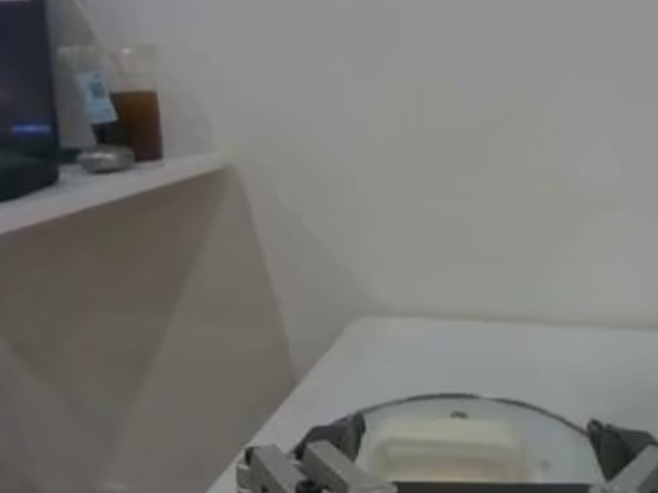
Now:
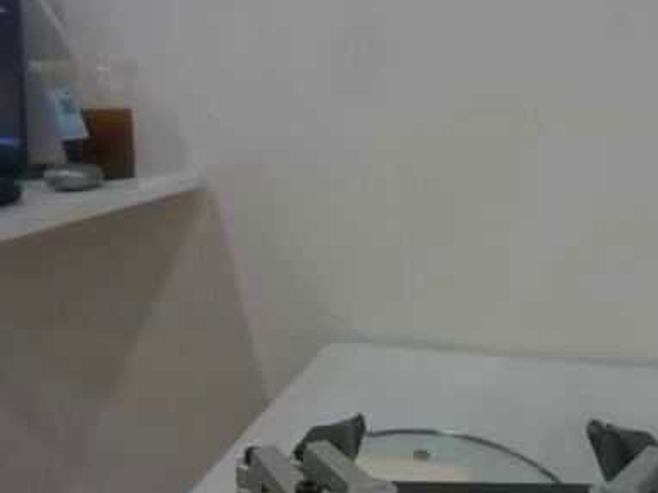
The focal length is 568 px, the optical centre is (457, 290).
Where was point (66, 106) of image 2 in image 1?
[95, 89]
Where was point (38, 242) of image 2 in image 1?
[70, 228]
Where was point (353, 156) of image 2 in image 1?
[377, 129]
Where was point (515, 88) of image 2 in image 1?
[537, 54]
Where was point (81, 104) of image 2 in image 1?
[109, 87]
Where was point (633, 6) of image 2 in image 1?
out of view
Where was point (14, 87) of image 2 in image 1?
[43, 74]
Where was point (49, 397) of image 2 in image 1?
[86, 380]
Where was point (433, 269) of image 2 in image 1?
[459, 240]
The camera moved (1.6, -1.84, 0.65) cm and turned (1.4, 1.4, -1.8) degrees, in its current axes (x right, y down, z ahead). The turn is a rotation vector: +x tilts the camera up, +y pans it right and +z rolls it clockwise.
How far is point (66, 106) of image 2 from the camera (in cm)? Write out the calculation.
Match in image 1: (95, 89)
Lens distortion: small
Corrected for the turn = (95, 89) rotated by (-1.4, -1.4, 1.8) degrees = (85, 90)
Shift in x = 85 - 66 = 19 px
Pixels from centre = 85 - 457 = -372 px
Depth = (focal length * move right - pixels from centre * move ahead) / shift = (568 * 1.6 - (-372) * 0.65) / 19 = (908.8 - (-241.8)) / 19 = 1150.6 / 19 = 60.6 cm
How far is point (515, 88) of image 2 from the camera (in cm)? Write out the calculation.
Match in image 1: (537, 54)
Lens distortion: small
Corrected for the turn = (537, 54) rotated by (-1.4, -1.4, 1.8) degrees = (529, 73)
Shift in y = 73 - 88 = -15 px
Pixels from centre = 73 - 290 = -217 px
Depth = (focal length * move down - pixels from centre * move ahead) / shift = (568 * (-1.84) - (-217) * 0.65) / (-15) = (-1045.12 - (-141.05)) / (-15) = -904.07 / (-15) = 60.3 cm
